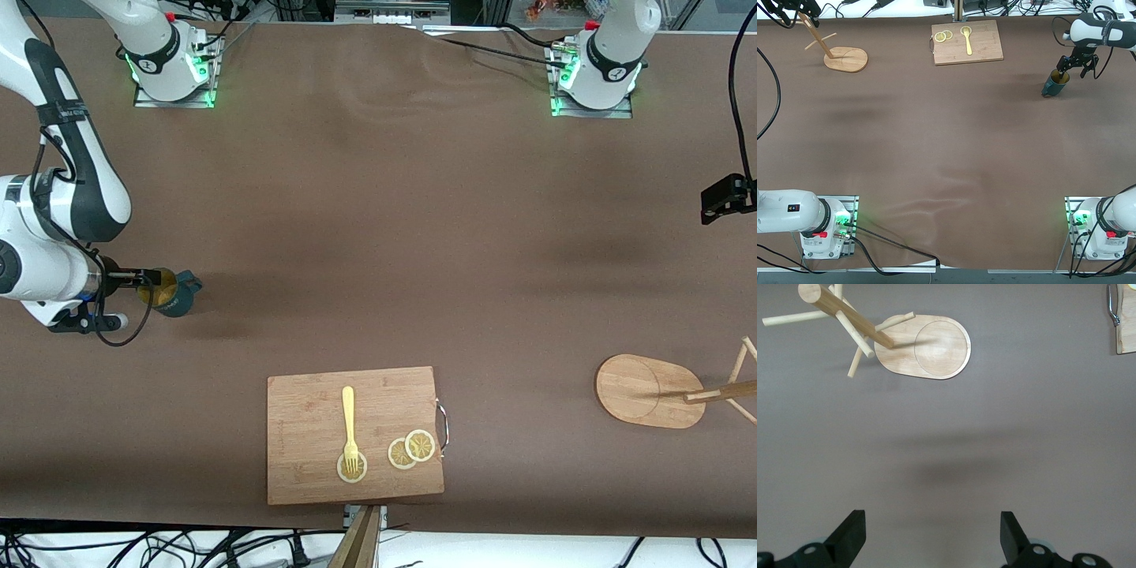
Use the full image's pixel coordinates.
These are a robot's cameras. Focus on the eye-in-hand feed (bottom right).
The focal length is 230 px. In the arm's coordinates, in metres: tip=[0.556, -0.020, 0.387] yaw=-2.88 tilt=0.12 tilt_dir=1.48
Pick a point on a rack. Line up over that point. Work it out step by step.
Rack: at (929, 346)
Where the gripper would land: (950, 421)
Error right in the picture: about -0.045 m
Error up in the picture: about 0.172 m
Picture right, in the arm's axes = (cos(yaw), sin(yaw)) = (cos(-2.88), sin(-2.88)) = (-0.966, -0.259)
Picture up, in the arm's axes = (-sin(yaw), cos(yaw)) = (0.259, -0.966)
Move = error right * picture right + error up * picture up = -0.045 * (-0.966, -0.259) + 0.172 * (0.259, -0.966) = (0.088, -0.154) m
Target = tip + move = (0.556, -0.020) + (0.088, -0.154) = (0.644, -0.174) m
Length of the move = sqrt(0.088^2 + (-0.154)^2) = 0.177 m
Lined up already (within 0.02 m)? 0.177 >= 0.02, so no
